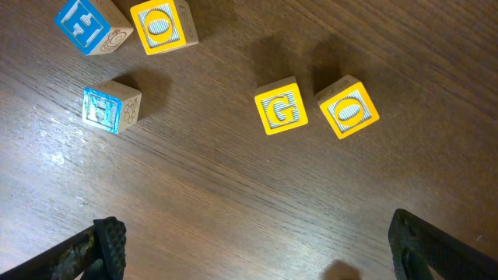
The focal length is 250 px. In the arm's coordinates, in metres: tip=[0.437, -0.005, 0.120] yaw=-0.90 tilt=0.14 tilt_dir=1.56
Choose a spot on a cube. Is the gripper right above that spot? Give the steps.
Cube: at (278, 101)
Going straight down, the gripper lands at: (265, 127)
Error right in the image ≈ 0.010 m
Error up in the image ≈ 0.029 m
Image right, in the arm's axes = (cos(yaw), sin(yaw)) = (cos(-0.90), sin(-0.90)) = (0.622, -0.783)
Image up, in the arm's axes = (-sin(yaw), cos(yaw)) = (0.783, 0.622)
Move = error right × image right + error up × image up = 0.010 × (0.622, -0.783) + 0.029 × (0.783, 0.622) = (0.029, 0.010) m
Goal = tip + move = (0.437, -0.005) + (0.029, 0.010) = (0.466, 0.005) m
Length of the move = √(0.029² + 0.010²) = 0.031 m
Lined up (within 0.02 m)? 0.031 ≥ 0.02, so no
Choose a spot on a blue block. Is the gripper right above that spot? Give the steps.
Blue block: at (101, 115)
Going straight down, the gripper lands at: (265, 127)
Error right in the image ≈ -0.124 m
Error up in the image ≈ 0.013 m
Image right, in the arm's axes = (cos(yaw), sin(yaw)) = (cos(-0.90), sin(-0.90)) = (0.622, -0.783)
Image up, in the arm's axes = (-sin(yaw), cos(yaw)) = (0.783, 0.622)
Move = error right × image right + error up × image up = -0.124 × (0.622, -0.783) + 0.013 × (0.783, 0.622) = (-0.067, 0.105) m
Goal = tip + move = (0.437, -0.005) + (-0.067, 0.105) = (0.370, 0.100) m
Length of the move = √((-0.067)² + 0.105²) = 0.125 m
Lined up (within 0.02 m)? 0.125 ≥ 0.02, so no
